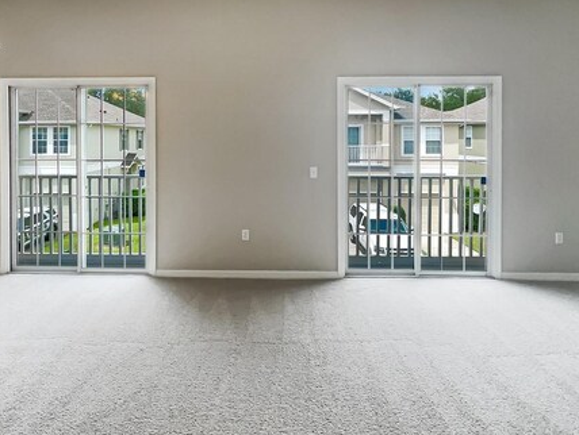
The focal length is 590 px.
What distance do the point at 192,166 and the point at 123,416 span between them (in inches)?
143

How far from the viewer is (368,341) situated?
407 centimetres

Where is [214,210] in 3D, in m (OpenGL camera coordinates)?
(-0.78, 0.08, -6.11)

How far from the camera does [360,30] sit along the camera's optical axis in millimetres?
6041

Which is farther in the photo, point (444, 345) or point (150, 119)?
point (150, 119)

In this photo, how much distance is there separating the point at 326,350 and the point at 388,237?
2.76 meters

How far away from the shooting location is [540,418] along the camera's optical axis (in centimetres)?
286

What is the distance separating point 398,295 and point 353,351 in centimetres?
173

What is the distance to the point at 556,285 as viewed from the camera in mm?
5924

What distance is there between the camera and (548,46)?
19.9 ft

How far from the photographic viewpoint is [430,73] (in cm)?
607

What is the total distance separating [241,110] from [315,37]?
3.45 feet

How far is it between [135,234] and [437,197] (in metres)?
3.25

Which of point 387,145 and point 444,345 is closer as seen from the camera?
point 444,345

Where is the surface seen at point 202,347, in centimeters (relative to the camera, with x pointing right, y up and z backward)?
(-58, -86, -386)

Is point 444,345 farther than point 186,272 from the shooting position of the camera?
No

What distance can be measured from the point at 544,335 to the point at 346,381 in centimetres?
176

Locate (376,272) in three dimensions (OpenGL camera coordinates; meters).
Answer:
(0.92, -0.58, -6.33)

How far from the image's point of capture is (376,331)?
430cm

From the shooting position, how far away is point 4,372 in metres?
3.34

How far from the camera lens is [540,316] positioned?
4767 millimetres
